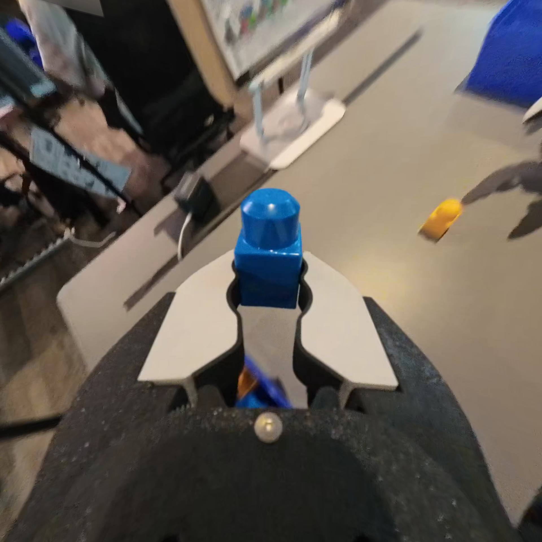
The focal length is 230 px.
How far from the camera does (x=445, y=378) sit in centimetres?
30.6

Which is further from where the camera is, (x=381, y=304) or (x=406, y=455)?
(x=381, y=304)

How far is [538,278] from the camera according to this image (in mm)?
328

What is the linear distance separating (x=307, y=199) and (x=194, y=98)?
106.0 centimetres

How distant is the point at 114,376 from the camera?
0.205 ft

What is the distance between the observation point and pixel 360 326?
0.261ft

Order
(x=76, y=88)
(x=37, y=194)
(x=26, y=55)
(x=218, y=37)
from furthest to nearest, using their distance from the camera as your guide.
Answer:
(x=37, y=194) → (x=76, y=88) → (x=26, y=55) → (x=218, y=37)

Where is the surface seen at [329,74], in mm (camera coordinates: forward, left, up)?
(598, -155, 516)

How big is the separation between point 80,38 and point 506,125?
1250 millimetres

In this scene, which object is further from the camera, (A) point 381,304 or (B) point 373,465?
(A) point 381,304

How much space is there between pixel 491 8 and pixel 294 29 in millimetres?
595

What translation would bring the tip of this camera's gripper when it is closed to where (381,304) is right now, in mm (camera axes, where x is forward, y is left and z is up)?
(216, -175, -63)

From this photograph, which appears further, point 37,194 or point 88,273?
point 37,194

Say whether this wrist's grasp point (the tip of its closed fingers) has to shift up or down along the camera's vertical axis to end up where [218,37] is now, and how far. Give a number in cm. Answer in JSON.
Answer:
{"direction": "up", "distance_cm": 32.1}

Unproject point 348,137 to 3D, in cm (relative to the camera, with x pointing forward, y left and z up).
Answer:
(50.4, -17.2, 29.5)

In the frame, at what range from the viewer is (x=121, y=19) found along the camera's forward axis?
76.0 centimetres

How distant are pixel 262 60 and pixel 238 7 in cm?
6.7

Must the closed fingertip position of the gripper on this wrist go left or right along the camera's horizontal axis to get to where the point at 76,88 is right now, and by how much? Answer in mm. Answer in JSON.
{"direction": "left", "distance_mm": 780}

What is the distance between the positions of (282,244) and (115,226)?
6.296 feet

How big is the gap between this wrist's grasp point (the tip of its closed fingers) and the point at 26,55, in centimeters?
114.6

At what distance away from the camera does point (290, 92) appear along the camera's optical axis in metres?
0.60

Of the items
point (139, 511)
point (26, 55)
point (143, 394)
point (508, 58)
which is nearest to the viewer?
point (139, 511)

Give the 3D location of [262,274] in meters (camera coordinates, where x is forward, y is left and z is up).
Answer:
(0.110, 0.004, -0.002)

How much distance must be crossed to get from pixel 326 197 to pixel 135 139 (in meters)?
1.21

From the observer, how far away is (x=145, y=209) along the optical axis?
63.77 inches

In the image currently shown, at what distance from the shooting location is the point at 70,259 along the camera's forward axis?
1.60 metres

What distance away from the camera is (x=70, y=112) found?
96.53 inches
